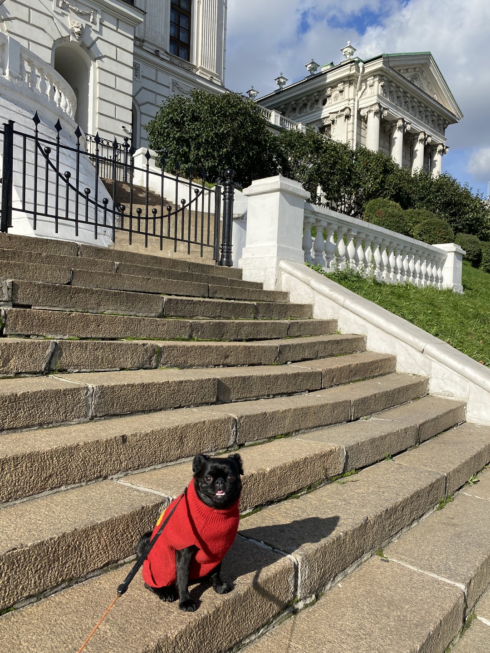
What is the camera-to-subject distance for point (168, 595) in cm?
175

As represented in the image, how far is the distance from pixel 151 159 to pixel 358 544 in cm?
1487

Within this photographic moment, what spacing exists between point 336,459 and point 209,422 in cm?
88

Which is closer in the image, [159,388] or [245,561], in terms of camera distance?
[245,561]

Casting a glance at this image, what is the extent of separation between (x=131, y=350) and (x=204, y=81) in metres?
24.5

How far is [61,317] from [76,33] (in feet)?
60.3

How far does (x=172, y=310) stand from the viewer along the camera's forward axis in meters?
4.68

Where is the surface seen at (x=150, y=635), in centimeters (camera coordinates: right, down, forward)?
(-30, 99, 157)

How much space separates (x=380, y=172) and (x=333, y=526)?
67.5ft

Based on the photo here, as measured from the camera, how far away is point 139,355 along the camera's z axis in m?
3.51

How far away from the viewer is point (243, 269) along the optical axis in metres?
7.17

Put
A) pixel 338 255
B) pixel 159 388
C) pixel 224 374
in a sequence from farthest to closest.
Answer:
pixel 338 255
pixel 224 374
pixel 159 388

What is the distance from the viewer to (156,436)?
2559mm

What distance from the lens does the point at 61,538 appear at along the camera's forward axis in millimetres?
1761

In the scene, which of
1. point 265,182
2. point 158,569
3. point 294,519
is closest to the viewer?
point 158,569

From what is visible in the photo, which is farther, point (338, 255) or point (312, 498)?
point (338, 255)

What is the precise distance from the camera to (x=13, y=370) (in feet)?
9.35

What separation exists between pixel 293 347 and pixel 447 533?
2329mm

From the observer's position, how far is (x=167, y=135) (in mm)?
16500

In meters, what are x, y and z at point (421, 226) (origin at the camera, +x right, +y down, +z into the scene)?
(5.46, -3.09, 15.14)

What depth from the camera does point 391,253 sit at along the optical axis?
32.2ft

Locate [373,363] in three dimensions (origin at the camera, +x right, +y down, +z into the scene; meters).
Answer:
(1.40, 0.40, 5.31)

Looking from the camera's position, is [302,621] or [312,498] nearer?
[302,621]
